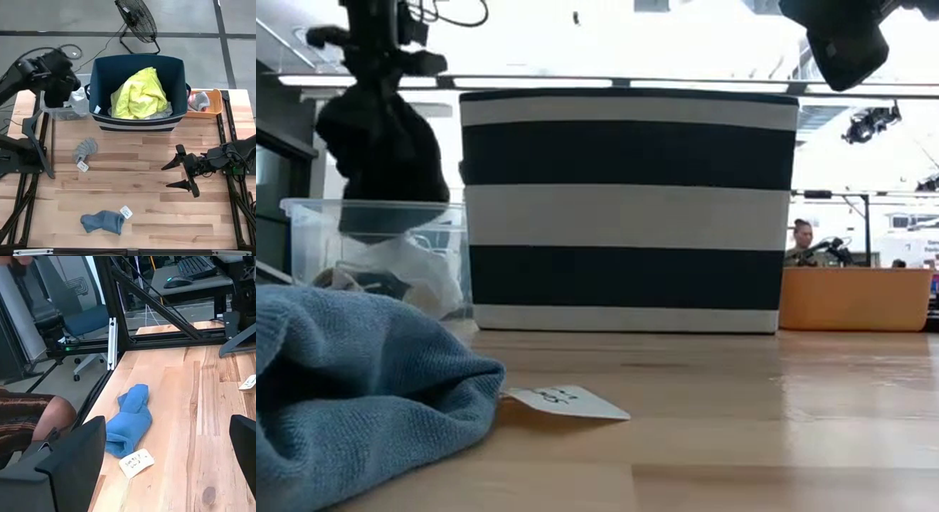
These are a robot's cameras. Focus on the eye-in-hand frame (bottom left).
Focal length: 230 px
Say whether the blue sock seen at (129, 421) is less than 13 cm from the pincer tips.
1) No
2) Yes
1
